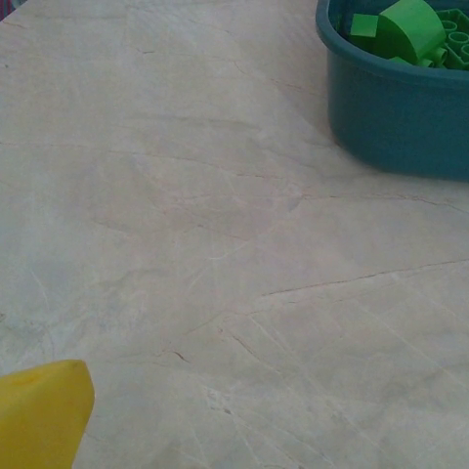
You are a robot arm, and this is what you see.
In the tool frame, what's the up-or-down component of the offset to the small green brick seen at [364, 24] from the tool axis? Move 88mm up.
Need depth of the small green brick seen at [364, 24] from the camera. Roughly 259mm.
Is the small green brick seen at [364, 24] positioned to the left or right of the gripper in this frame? Going by the photo, right.
